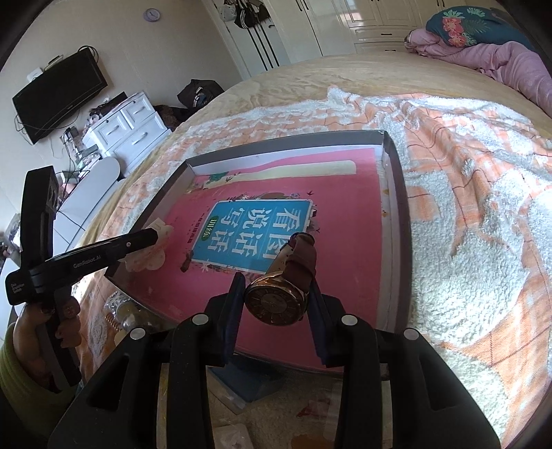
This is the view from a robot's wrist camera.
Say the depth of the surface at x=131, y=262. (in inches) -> 7.4 inches.
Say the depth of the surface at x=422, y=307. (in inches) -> 4.4 inches.
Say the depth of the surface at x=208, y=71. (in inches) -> 83.7 inches.
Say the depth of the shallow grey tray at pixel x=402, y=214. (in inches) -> 5.2 inches.
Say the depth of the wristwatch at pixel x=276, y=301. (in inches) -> 3.9 inches.
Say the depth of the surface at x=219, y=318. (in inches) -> 3.0 inches.
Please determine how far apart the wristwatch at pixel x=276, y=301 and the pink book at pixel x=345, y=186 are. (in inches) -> 6.0 inches.
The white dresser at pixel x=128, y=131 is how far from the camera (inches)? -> 44.2 inches.
